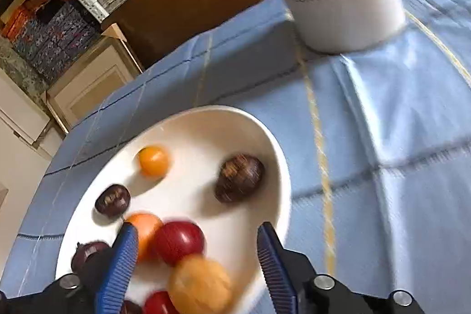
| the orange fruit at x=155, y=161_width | 3.3cm |
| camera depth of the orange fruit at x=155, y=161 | 28.6cm |
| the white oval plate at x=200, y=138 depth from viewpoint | 28.8cm |
